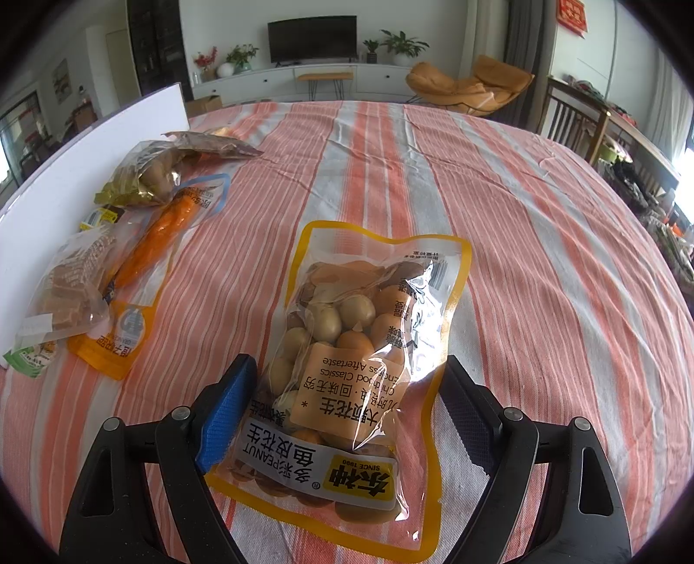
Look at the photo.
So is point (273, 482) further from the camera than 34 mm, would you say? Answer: yes
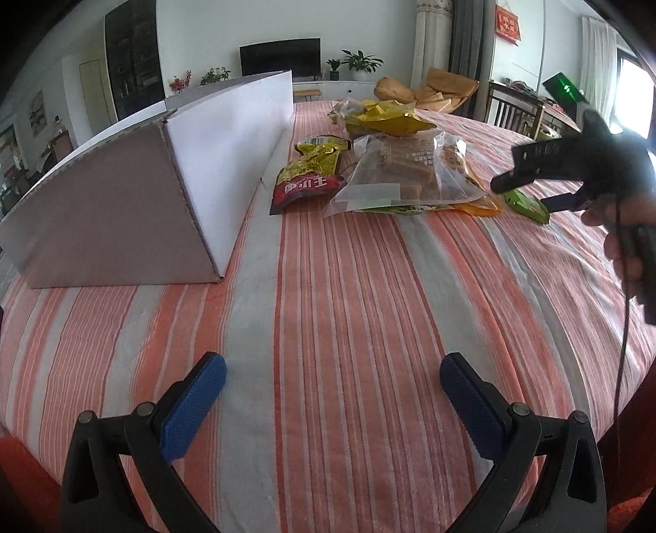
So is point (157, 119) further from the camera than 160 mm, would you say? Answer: no
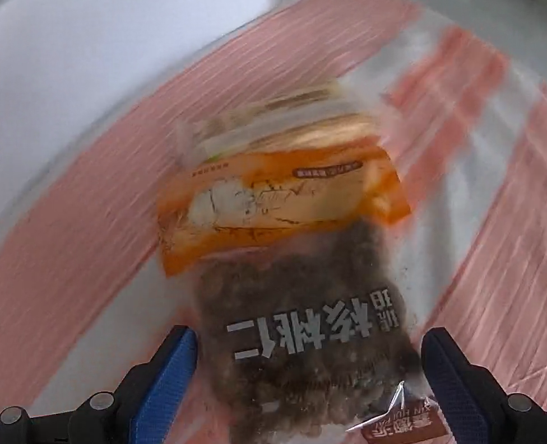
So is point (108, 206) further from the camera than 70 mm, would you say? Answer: yes
